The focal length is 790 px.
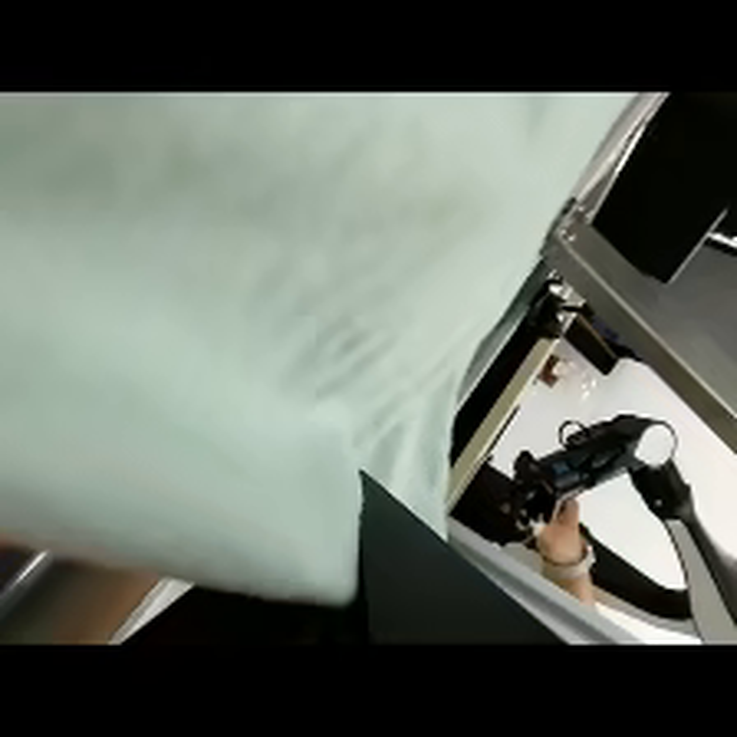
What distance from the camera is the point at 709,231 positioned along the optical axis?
517 millimetres

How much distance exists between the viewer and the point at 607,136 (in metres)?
0.45

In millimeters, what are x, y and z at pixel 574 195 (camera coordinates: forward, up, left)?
(414, 97, -121)

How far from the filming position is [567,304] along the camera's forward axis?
1.890 ft

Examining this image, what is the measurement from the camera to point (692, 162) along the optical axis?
50.0 centimetres

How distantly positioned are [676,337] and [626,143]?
0.499 ft

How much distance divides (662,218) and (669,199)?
15 mm

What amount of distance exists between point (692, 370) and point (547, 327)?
0.23 metres

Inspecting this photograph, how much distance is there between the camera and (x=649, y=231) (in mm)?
544

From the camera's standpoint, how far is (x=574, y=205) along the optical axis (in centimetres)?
41.4

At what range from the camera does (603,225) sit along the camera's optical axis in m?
0.56

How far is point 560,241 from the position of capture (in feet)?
1.30

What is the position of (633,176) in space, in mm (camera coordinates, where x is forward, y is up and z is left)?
(526, 137, -193)

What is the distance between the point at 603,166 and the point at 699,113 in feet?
0.31

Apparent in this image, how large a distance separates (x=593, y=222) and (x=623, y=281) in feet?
0.62

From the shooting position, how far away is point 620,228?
0.56 metres

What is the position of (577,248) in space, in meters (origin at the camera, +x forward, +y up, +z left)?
(0.395, 0.066, -0.117)
